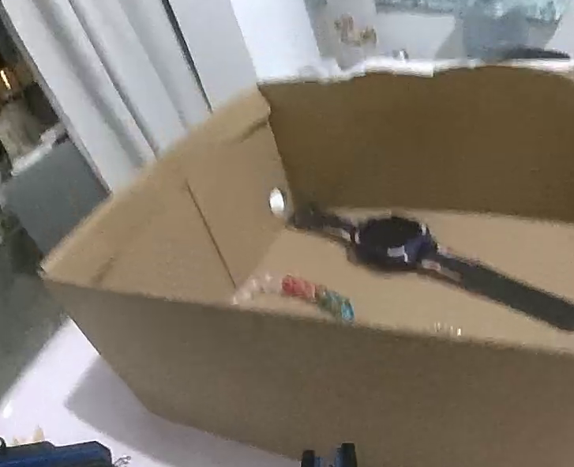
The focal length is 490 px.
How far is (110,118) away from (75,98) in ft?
0.42

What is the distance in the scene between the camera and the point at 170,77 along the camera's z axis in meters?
1.74

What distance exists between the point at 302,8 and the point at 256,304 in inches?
75.48

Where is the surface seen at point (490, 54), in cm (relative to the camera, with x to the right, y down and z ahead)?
(74.3, -72.2, 166.3)

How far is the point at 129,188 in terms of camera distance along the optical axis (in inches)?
10.47

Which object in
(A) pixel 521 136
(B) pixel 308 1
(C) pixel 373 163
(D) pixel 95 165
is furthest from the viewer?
(B) pixel 308 1

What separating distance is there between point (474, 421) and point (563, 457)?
0.03 m

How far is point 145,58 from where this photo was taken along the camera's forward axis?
155.1cm

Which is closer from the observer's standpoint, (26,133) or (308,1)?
(26,133)

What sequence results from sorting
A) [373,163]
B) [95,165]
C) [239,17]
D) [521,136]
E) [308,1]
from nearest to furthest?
[521,136] → [373,163] → [95,165] → [239,17] → [308,1]

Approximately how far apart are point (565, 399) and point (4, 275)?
2.12 metres

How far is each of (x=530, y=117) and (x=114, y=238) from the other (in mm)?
248

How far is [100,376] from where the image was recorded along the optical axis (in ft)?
1.02

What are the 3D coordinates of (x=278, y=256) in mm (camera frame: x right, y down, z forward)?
(-6, 16, 353)

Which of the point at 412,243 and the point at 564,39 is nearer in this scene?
the point at 412,243

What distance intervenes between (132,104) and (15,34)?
45.2 centimetres

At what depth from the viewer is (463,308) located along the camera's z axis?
0.25 meters

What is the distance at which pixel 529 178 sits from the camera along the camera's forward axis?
28.5cm

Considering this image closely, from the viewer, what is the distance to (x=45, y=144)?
1412 mm

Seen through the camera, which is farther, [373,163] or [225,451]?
[373,163]

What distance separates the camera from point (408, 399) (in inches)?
5.18

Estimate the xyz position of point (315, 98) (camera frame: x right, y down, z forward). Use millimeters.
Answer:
(18, -94, 329)

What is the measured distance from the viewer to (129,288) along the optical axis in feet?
0.87
